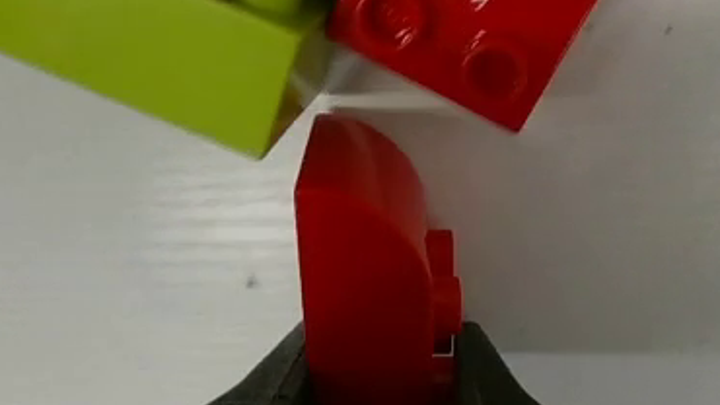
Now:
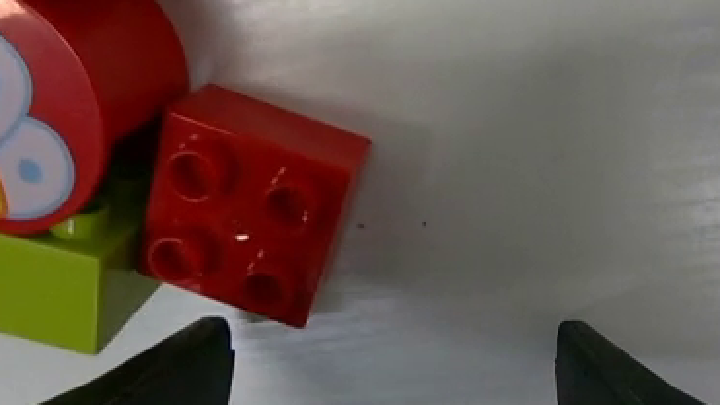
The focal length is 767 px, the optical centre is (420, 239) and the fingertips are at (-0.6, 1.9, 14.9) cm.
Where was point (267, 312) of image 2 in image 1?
[480, 106]
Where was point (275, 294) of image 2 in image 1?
[502, 83]
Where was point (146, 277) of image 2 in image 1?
[335, 44]
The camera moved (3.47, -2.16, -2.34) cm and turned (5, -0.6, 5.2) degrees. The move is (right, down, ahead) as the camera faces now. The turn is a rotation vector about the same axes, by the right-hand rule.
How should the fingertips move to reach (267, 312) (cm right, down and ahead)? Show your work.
Match in image 1: (480, 106)
Lens distortion: small
Corrected for the turn = (480, 106) rotated by (-5, 0.6, -5.2) degrees = (478, 169)
Shift in x = 478 − 267 = 211 px
Pixels from centre = 478 − 420 = 58 px
Depth = (focal length × move right − pixels from centre × move ahead) ÷ shift = (767 × 3.47 − 58 × (-2.34)) ÷ 211 = (2661.49 − (-135.72)) ÷ 211 = 2797.21 ÷ 211 = 13.3 cm
Right of the camera = (x − centre x) × depth ÷ focal length = (267 − 420) × 13.3 ÷ 767 = -2.7 cm
Down from the camera = (y − centre y) × depth ÷ focal length = (312 − 239) × 13.3 ÷ 767 = 1.3 cm
From the fingertips = (right, down, depth) − fingertips = (-2.7, 1.3, 13.3) − (-0.6, 1.9, 14.9) = (-2.1, -0.6, -1.6) cm
Is that point where the fingertips would close? maybe
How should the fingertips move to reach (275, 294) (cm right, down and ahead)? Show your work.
Match in image 1: (502, 83)
Lens distortion: small
Corrected for the turn = (502, 83) rotated by (-5, 0.6, -5.2) degrees = (498, 144)
Shift in x = 498 − 275 = 223 px
Pixels from centre = 498 − 420 = 78 px
Depth = (focal length × move right − pixels from centre × move ahead) ÷ shift = (767 × 3.47 − 78 × (-2.34)) ÷ 223 = (2661.49 − (-182.52)) ÷ 223 = 2844.01 ÷ 223 = 12.8 cm
Right of the camera = (x − centre x) × depth ÷ focal length = (275 − 420) × 12.8 ÷ 767 = -2.4 cm
Down from the camera = (y − centre y) × depth ÷ focal length = (294 − 239) × 12.8 ÷ 767 = 0.9 cm
From the fingertips = (right, down, depth) − fingertips = (-2.4, 0.9, 12.8) − (-0.6, 1.9, 14.9) = (-1.8, -1.0, -2.1) cm
Is that point where the fingertips would close? no
